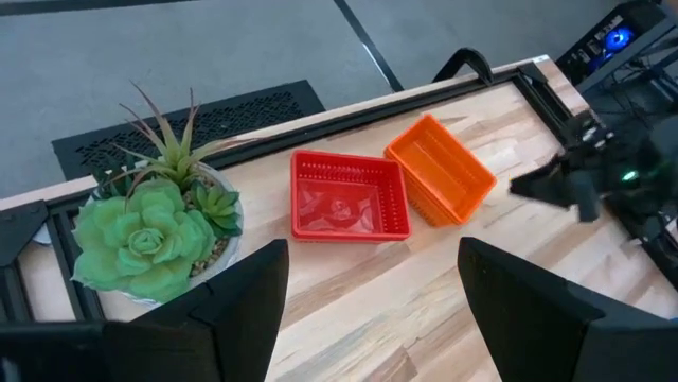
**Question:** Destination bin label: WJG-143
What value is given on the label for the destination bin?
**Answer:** WJG-143

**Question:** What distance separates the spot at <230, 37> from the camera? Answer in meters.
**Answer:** Roughly 1.669 m.

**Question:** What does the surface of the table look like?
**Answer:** It has a wood grain made up of pale and slightly darker strips.

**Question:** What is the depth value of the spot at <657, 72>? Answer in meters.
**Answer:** 2.734 m from the camera.

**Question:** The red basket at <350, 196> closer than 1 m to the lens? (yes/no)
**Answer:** yes

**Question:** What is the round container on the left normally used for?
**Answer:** Holding plants

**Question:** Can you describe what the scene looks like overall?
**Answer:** The camera looks down at a light wooden tabletop with two small plastic baskets, one red and one orange, sitting next to each other. A pot of green succulent-like plants stands on the left, and a blurry dark robotic-looking device is on the right. Two black gripper fingers reach in from the bottom, and a grey floor shows beyond the table.

